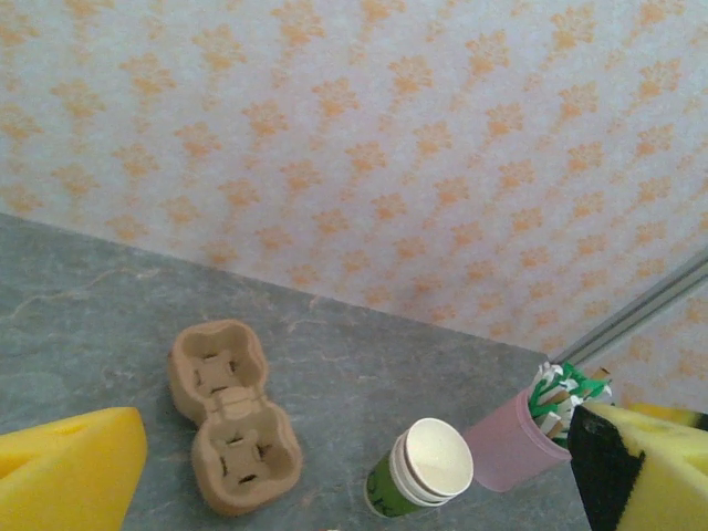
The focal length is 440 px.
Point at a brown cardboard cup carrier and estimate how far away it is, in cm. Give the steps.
Position in the image: (247, 456)
Edge pixels: (201, 324), (262, 505)
Size in the image = sqrt((262 - 201)**2 + (505 - 324)**2) = 191 px
True size ~ 21.5 cm
Distance = focal length * true size / size in the image = 440 * 21.5 / 191 = 49.5 cm
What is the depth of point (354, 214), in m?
0.668
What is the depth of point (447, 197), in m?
0.653
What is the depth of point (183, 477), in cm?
50.1
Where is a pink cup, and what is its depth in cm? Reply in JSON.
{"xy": [510, 448], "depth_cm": 61.3}
